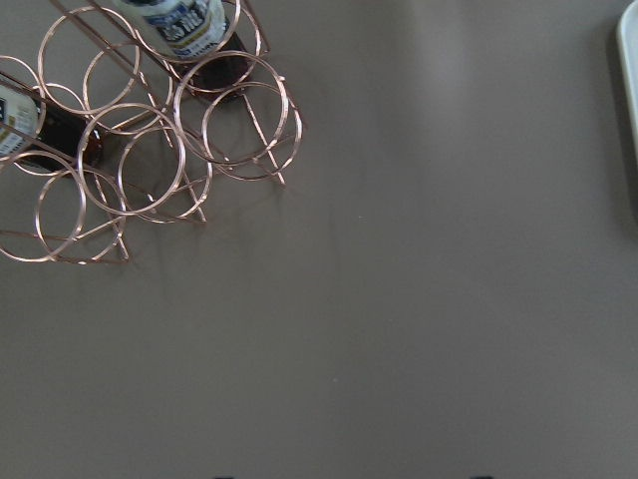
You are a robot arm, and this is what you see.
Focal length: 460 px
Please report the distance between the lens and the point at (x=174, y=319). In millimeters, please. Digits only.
453
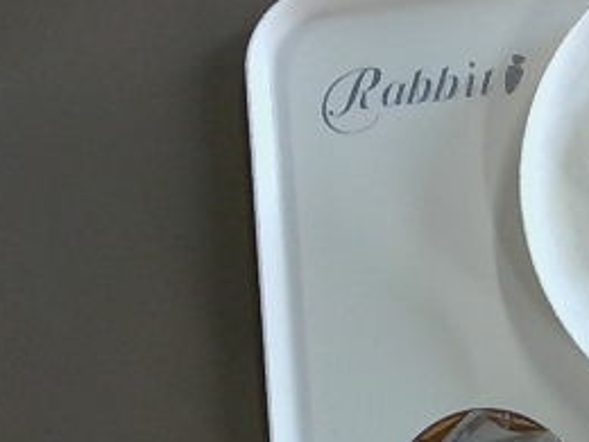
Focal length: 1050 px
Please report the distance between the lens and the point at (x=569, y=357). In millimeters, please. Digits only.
415
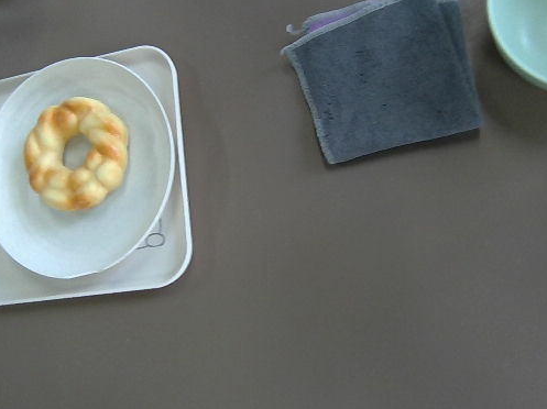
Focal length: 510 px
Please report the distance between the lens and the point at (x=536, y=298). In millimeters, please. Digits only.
367
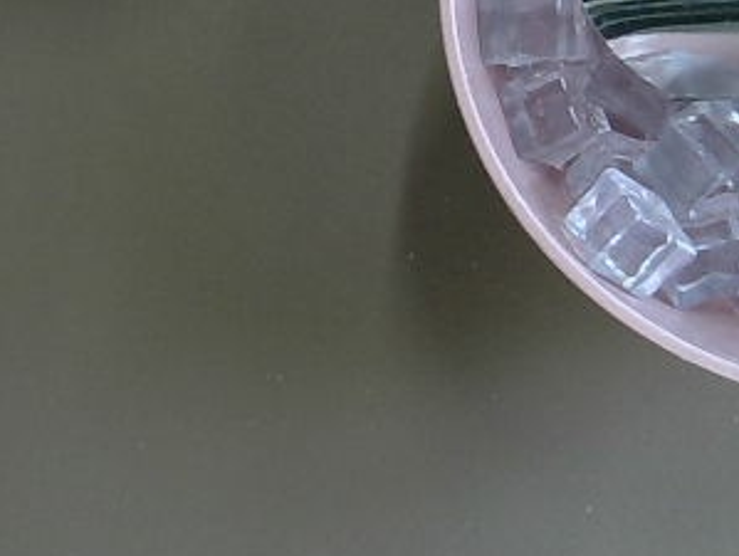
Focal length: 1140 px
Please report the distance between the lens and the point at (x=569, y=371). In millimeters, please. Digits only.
359
